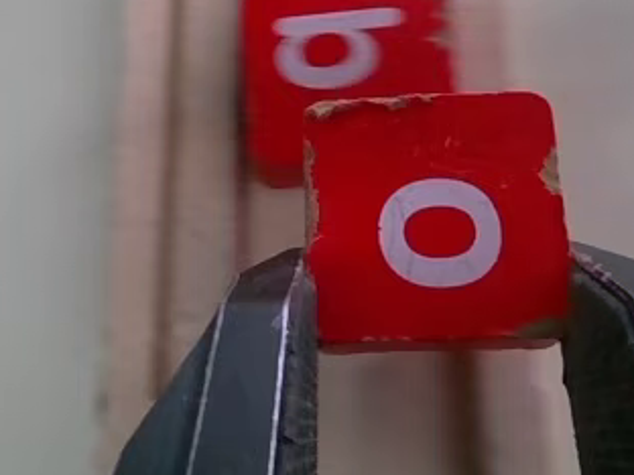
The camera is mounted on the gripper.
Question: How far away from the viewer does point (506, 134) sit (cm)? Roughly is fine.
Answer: 10 cm

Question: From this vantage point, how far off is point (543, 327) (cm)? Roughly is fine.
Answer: 9 cm

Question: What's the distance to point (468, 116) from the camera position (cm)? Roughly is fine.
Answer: 10 cm

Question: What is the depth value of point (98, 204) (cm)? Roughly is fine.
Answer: 11 cm

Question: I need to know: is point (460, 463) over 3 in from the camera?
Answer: yes

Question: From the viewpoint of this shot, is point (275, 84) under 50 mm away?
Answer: no

